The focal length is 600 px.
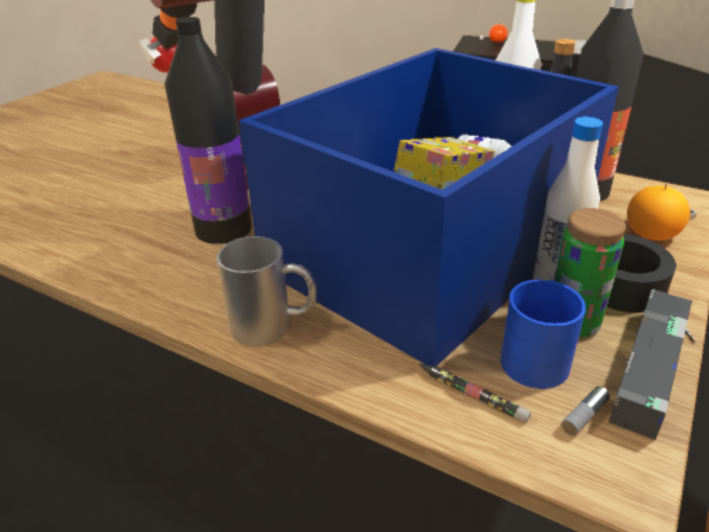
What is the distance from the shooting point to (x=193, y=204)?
34.68 inches

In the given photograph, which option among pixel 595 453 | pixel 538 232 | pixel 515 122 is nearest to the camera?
pixel 595 453

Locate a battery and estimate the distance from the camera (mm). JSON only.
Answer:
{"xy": [585, 411], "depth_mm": 602}

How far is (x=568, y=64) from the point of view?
94.6cm

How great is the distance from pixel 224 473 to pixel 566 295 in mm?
1116

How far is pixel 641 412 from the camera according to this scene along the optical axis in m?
0.583

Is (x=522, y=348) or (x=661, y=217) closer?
(x=522, y=348)

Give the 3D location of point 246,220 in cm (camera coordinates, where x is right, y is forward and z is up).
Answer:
(-16.3, 91.7, 7.0)

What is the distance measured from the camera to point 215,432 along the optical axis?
1.601 metres

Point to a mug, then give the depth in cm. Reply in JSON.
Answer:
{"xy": [538, 343], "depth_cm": 61.7}

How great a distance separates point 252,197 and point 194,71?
176mm

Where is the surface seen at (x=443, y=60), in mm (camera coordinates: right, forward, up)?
(142, 947, 326)

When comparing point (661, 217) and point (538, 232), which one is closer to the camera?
point (538, 232)

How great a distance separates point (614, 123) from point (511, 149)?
36.2cm

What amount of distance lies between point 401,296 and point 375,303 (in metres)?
0.047

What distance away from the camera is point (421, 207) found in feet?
1.902

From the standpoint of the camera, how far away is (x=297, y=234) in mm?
744

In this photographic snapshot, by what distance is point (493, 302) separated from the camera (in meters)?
0.740

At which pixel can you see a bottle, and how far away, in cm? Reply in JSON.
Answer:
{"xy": [207, 137], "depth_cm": 81.1}

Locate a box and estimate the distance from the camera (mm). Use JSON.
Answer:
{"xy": [651, 365], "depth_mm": 620}

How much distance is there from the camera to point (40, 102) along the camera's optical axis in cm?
143.3
